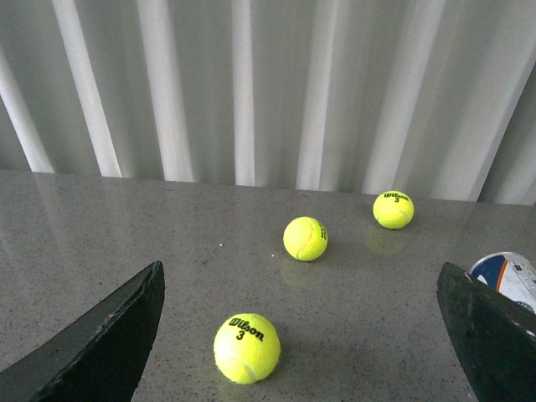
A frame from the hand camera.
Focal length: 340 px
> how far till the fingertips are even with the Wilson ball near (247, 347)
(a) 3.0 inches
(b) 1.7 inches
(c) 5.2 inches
c
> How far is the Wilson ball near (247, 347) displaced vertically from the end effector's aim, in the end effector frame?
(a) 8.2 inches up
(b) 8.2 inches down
b
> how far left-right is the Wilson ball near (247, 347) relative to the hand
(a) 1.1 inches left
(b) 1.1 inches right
a
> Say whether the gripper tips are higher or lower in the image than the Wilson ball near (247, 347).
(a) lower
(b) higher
b
